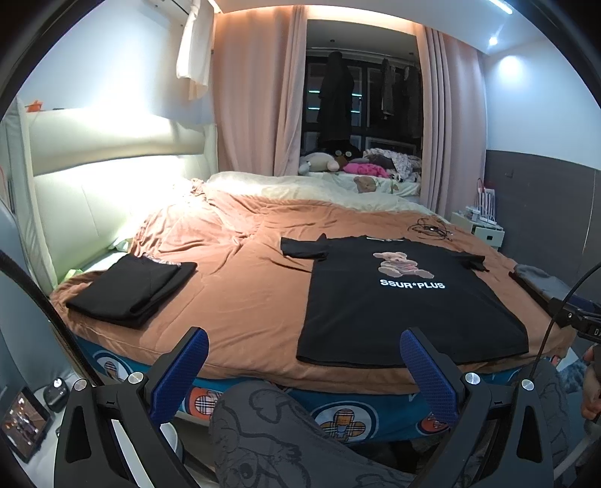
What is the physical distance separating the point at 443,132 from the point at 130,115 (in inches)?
88.33

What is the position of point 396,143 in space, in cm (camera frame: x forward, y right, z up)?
(241.1, 114.3, 139.6)

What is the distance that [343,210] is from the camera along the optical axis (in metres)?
1.24

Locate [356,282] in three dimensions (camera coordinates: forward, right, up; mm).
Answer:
(573, 137, -63)

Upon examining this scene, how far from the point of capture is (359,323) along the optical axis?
422mm

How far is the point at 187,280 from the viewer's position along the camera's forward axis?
549mm

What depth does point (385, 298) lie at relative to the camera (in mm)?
500

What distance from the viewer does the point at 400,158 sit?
6.209ft

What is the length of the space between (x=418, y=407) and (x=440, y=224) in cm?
108.1

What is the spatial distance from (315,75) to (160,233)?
8.445ft

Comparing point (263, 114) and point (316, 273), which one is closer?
point (316, 273)

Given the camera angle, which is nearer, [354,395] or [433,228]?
[354,395]

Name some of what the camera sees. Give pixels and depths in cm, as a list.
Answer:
- folded black garment (132, 289): 42.3 cm
- black T-shirt (398, 300): 49.0 cm
- brown blanket (244, 285): 55.4 cm

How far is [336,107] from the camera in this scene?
1915 mm

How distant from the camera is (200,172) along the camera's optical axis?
1.48 metres

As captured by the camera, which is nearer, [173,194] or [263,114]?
[173,194]

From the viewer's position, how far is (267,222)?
1119 millimetres

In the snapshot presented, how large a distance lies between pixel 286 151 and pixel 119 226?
1334 mm
